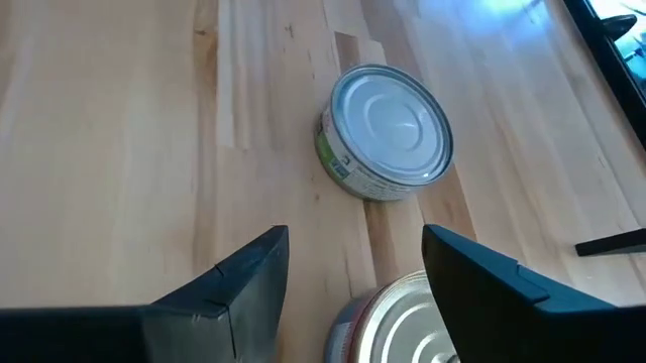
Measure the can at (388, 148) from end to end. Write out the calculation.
Physical size ≈ 8.2 cm
Endpoints: (346, 71), (412, 192)
Size in pixels = √((412 − 346)² + (192 − 71)²) = 138 px
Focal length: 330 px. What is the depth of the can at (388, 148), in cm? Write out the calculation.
Depth = focal length × physical size ÷ size in pixels = 330 × 8.2 ÷ 138 = 19.6 cm
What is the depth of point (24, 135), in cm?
14.9
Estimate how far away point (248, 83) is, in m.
0.210
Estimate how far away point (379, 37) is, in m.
0.281
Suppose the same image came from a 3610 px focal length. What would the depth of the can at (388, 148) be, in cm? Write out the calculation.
Depth = focal length × physical size ÷ size in pixels = 3610 × 8.2 ÷ 138 = 214.5 cm
